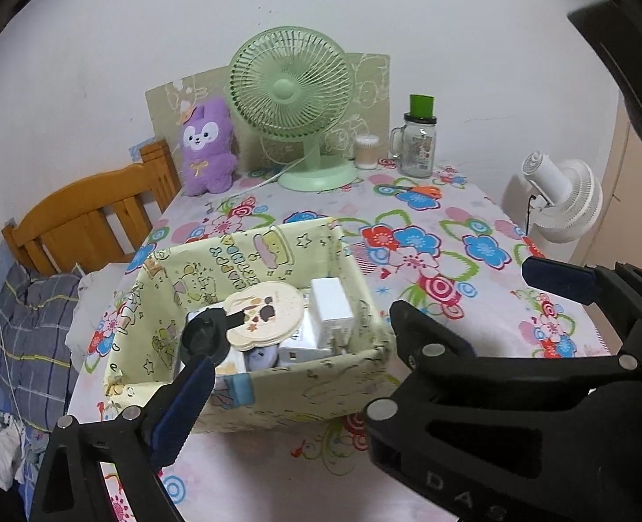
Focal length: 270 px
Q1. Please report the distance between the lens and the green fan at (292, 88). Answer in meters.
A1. 0.36 m

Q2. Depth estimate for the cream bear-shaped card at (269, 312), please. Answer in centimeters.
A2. 24 cm

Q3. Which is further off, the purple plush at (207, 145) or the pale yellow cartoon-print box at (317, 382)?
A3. the purple plush

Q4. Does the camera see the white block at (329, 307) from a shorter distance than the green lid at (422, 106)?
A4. yes

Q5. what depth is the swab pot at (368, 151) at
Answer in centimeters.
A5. 58 cm

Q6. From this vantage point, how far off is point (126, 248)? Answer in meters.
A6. 0.73 m

